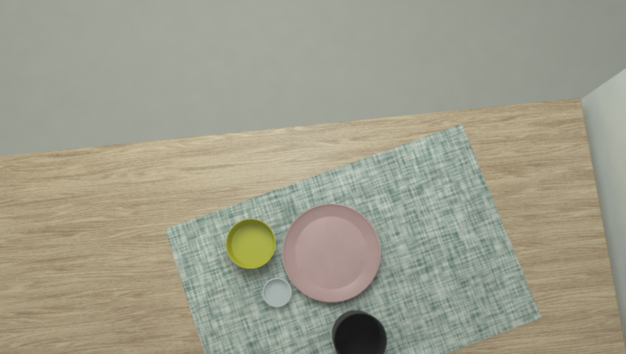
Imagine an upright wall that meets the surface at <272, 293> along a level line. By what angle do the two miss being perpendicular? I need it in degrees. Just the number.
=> 0
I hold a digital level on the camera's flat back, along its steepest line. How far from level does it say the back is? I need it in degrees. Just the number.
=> 10
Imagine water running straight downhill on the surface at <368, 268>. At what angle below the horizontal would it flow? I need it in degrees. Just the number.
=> 27
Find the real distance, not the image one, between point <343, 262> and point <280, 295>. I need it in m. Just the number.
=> 0.12
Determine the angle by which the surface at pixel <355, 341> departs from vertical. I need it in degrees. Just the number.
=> 90
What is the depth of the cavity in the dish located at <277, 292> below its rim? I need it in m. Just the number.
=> 0.01
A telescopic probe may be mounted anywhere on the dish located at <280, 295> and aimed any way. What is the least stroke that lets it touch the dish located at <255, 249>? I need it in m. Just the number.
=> 0.03
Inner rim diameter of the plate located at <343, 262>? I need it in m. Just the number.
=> 0.17
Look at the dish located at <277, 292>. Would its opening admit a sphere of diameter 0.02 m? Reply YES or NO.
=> YES
